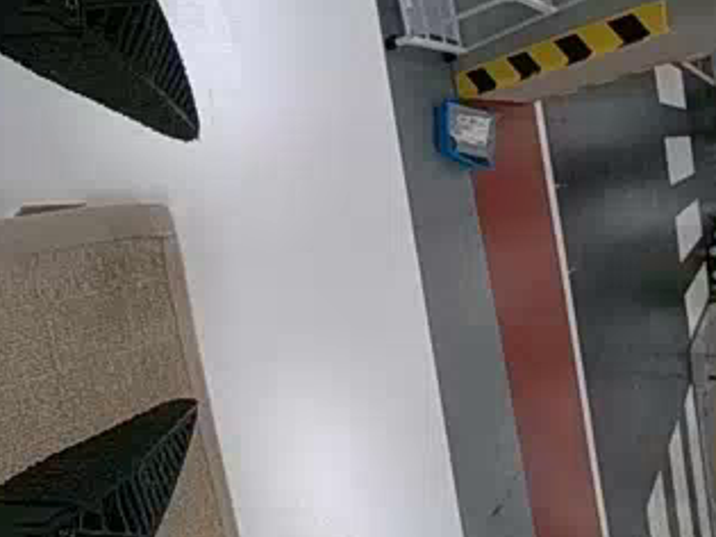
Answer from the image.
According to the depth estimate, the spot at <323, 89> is 36.5 cm from the camera.
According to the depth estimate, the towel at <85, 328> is 23.1 cm from the camera.
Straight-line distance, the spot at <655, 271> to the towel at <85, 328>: 523.1 cm.
